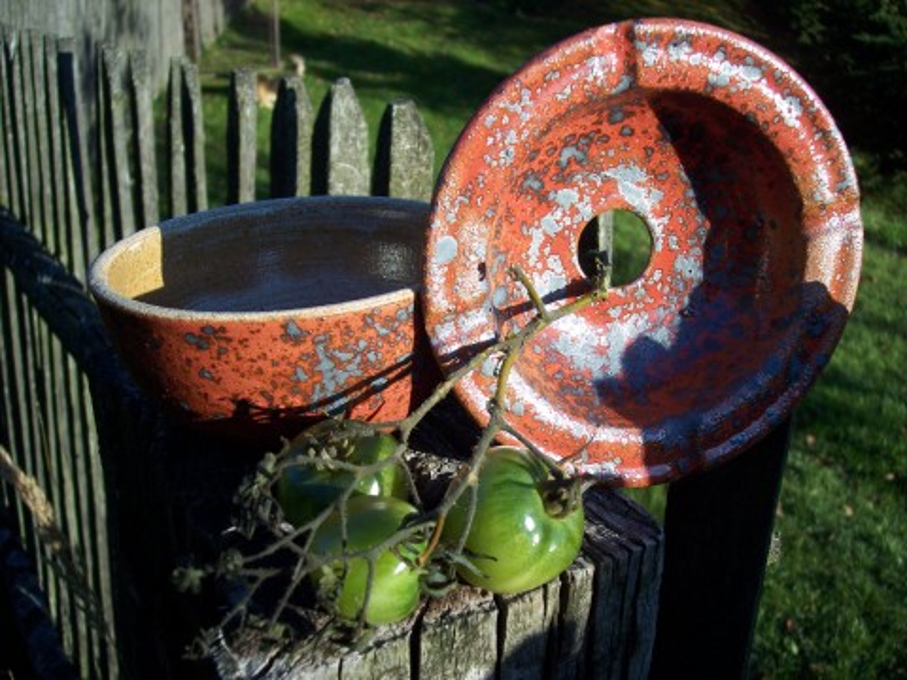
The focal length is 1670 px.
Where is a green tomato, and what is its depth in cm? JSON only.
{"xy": [516, 524], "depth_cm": 69.3}
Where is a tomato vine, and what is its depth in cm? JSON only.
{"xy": [412, 531], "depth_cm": 67.2}
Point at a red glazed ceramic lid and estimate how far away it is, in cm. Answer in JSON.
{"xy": [701, 220], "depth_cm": 81.7}
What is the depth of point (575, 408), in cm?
79.7
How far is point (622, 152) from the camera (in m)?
0.802
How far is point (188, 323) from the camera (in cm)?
75.5
